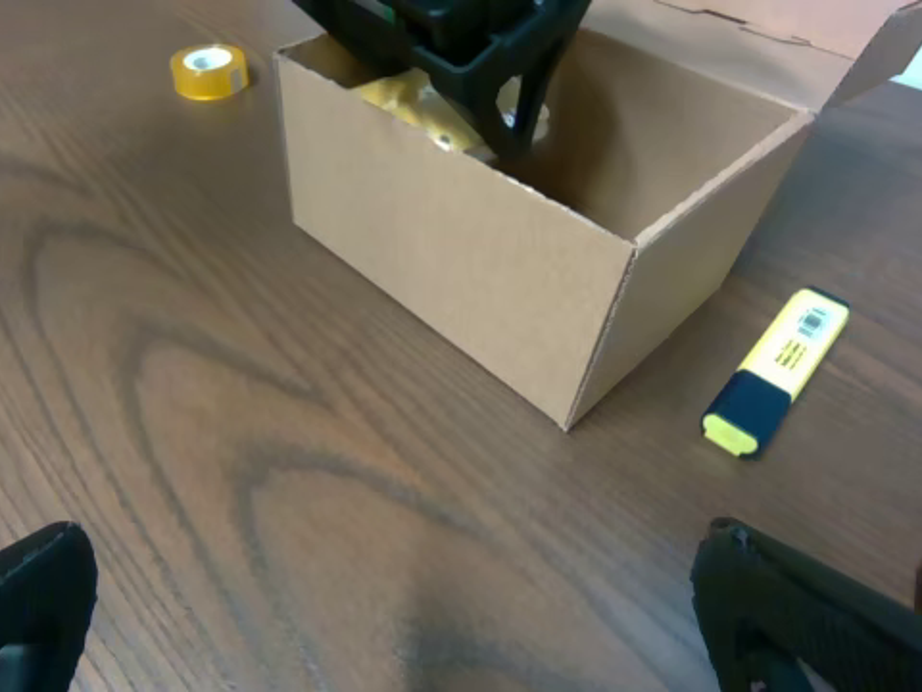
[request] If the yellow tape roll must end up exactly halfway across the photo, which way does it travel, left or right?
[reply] right
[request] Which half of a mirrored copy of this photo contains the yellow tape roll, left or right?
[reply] right
